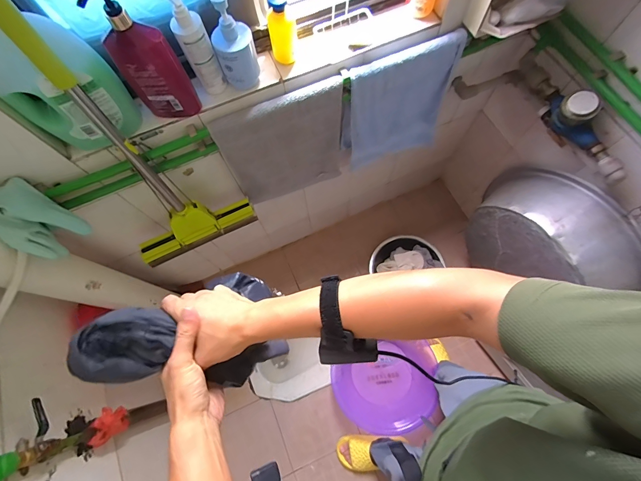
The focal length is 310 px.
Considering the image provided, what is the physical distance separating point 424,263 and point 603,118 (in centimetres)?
75.3

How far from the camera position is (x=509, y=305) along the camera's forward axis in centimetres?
25.7

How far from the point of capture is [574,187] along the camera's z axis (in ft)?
3.063

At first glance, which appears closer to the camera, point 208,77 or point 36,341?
point 208,77

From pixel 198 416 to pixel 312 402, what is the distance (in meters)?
1.105

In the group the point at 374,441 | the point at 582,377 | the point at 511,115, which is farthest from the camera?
the point at 374,441

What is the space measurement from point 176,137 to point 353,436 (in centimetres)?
124.6

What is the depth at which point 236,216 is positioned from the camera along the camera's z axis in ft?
2.975

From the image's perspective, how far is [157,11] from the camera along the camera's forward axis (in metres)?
0.579

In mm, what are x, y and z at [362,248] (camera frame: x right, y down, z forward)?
(205, 38, 1530)

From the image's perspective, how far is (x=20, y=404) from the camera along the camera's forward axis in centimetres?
64.7

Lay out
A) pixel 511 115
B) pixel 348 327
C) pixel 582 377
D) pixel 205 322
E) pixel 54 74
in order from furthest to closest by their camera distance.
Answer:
pixel 511 115 → pixel 54 74 → pixel 205 322 → pixel 348 327 → pixel 582 377

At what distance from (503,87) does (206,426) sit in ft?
4.034

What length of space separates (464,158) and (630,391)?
1413 millimetres

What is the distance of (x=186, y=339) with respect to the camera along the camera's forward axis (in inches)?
13.69

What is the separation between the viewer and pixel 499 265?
116.5cm

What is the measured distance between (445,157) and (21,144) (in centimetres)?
153.0

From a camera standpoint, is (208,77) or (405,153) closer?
(208,77)

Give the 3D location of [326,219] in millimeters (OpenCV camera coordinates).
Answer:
(26, -98, 1473)

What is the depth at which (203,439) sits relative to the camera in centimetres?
32.1

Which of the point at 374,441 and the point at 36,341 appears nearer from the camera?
the point at 36,341

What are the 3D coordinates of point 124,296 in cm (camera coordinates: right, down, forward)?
(-57.5, 16.5, 91.1)

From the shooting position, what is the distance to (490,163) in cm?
130.4
